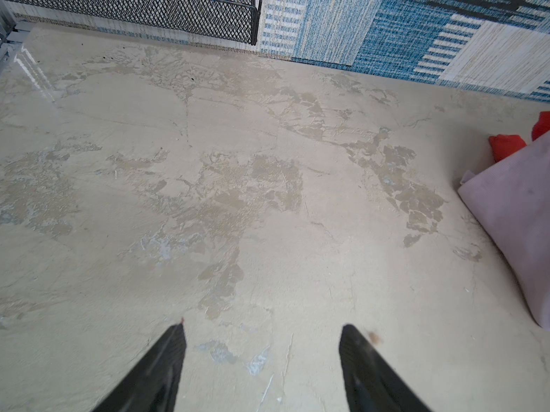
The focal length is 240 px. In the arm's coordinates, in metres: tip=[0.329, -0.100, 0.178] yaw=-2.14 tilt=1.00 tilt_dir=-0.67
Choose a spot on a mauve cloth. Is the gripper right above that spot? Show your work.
Mauve cloth: at (538, 199)
Where the gripper would land: (232, 347)
Offset right in the image ~ 0.364 m
Offset up in the image ~ 0.146 m
Image right, in the arm's axes = (cos(yaw), sin(yaw)) = (cos(-2.14), sin(-2.14)) = (-0.539, -0.842)
Image up, in the arm's axes = (-sin(yaw), cos(yaw)) = (0.842, -0.539)
Move = offset right * image right + offset up * image up = 0.364 * (-0.539, -0.842) + 0.146 * (0.842, -0.539) = (-0.073, -0.385) m
Target = tip + move = (0.329, -0.100) + (-0.073, -0.385) = (0.256, -0.485) m
Length of the move = sqrt((-0.073)**2 + (-0.385)**2) = 0.392 m
Lined up (within 0.02 m)? 0.392 >= 0.02, so no
